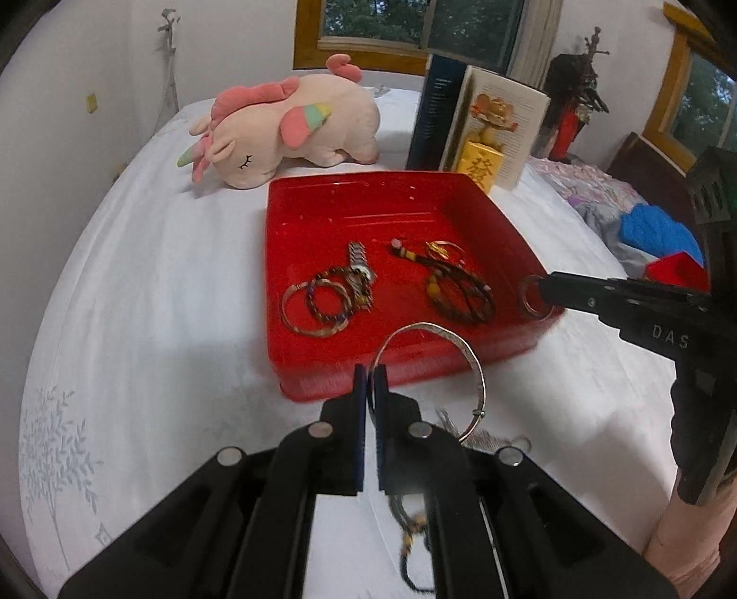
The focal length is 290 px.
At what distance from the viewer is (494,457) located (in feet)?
0.203

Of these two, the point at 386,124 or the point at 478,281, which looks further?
the point at 386,124

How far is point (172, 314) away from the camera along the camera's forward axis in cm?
25.3

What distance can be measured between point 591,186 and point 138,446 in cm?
239.1

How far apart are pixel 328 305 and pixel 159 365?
179 millimetres

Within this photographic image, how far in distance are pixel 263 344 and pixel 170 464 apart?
13.9 centimetres

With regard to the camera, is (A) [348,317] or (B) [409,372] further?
(A) [348,317]

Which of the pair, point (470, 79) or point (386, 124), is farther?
point (386, 124)

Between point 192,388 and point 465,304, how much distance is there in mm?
276

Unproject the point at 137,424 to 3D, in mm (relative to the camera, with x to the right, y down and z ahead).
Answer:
(-206, 111, 181)

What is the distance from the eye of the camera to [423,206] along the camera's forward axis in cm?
37.7

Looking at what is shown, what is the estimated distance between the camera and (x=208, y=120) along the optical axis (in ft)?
1.032

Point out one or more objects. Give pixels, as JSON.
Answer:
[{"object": "beaded strand", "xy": [409, 547]}]

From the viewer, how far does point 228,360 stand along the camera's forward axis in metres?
0.232

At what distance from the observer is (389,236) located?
350 millimetres

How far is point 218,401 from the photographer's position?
208 mm

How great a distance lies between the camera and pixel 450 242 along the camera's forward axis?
1.166 ft

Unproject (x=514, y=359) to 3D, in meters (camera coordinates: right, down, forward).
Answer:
(0.145, 0.059, 0.259)
